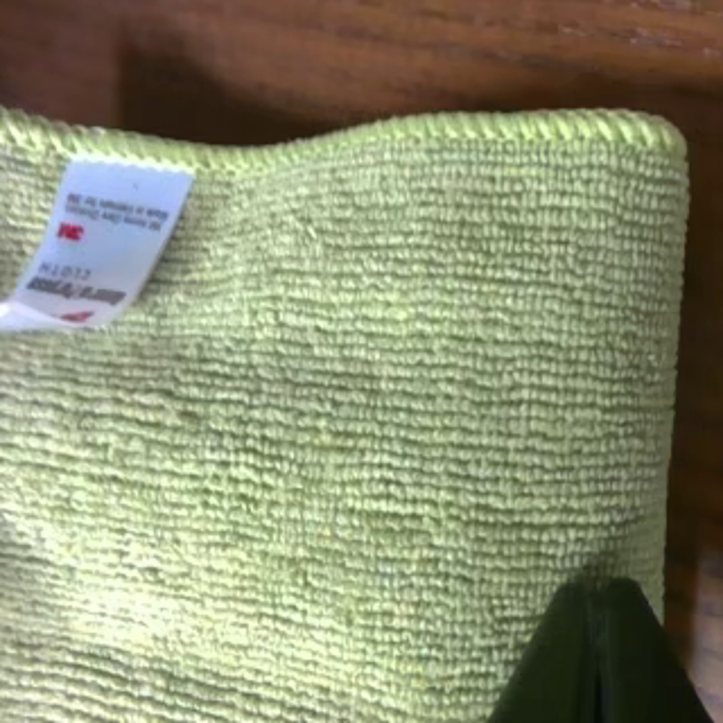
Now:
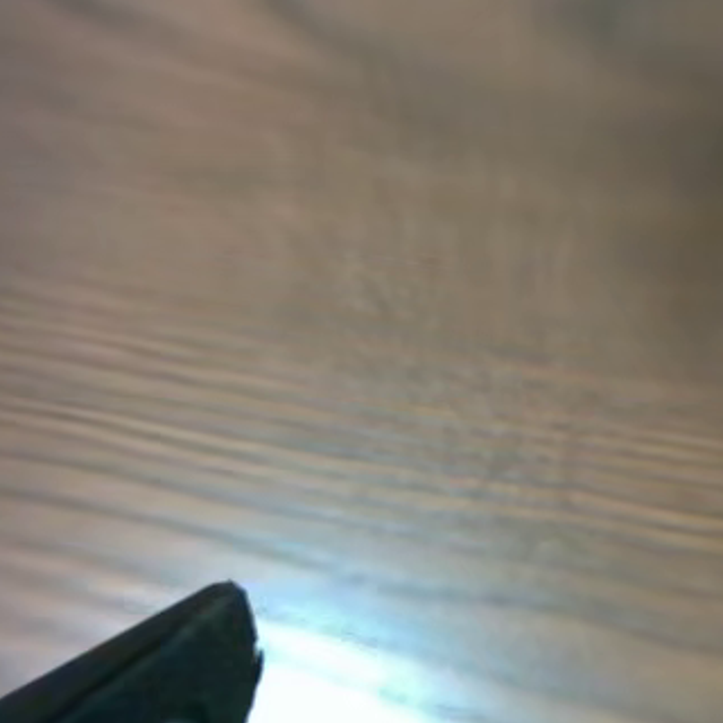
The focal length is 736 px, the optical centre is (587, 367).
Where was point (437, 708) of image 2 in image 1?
out of view
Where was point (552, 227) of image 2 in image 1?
out of view
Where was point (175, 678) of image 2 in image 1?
on the gripper
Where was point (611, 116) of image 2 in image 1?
out of view
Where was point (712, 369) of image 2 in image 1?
out of view
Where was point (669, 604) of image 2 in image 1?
out of view
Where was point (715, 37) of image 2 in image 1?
out of view
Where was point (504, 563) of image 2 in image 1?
out of view
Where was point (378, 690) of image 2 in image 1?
out of view
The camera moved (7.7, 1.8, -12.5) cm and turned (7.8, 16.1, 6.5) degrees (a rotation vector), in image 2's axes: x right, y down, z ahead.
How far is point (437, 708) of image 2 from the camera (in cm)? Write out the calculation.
Same point in image 1: out of view, so can't triangulate
Depth by eye ≈ 22.9 cm
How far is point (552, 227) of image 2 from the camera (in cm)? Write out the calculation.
Same point in image 1: out of view, so can't triangulate
Depth by eye ≈ 24.1 cm
